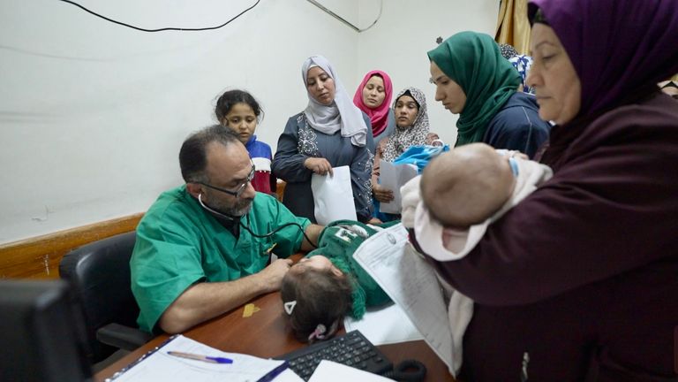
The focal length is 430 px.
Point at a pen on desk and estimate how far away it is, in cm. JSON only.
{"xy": [201, 357], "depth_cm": 86.9}
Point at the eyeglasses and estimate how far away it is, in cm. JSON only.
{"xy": [237, 189], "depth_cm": 124.1}
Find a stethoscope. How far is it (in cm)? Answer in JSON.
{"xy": [248, 223], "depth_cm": 135.7}
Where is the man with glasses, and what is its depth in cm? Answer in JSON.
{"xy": [211, 238], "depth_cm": 122.4}
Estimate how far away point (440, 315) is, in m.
0.767
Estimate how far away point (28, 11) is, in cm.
131.8
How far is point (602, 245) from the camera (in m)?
0.562
